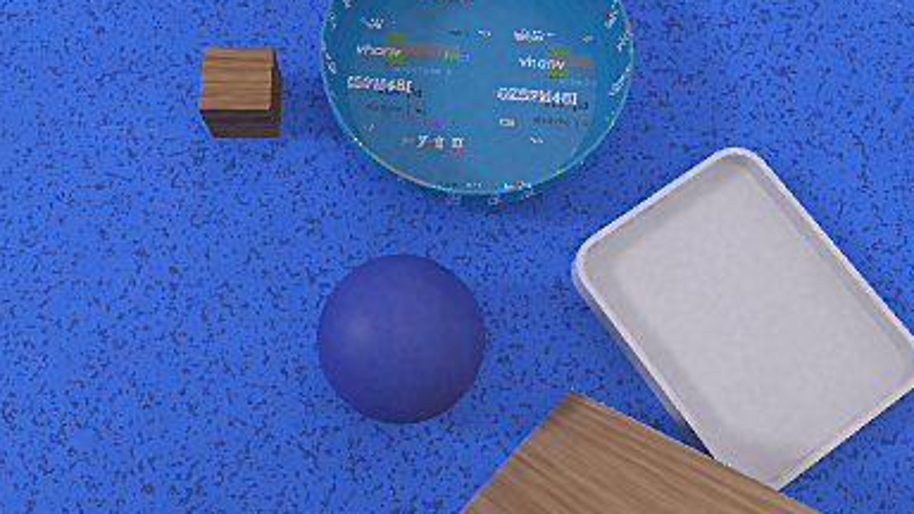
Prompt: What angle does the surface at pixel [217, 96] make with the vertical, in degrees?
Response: 88

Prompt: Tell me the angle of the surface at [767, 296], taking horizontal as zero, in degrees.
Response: 0

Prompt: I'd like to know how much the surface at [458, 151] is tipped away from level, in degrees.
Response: 0

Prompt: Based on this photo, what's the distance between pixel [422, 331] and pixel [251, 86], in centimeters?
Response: 12

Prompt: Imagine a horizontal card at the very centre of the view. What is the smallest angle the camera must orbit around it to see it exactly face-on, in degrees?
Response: 16

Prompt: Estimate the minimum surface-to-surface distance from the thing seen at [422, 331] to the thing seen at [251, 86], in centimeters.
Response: 7

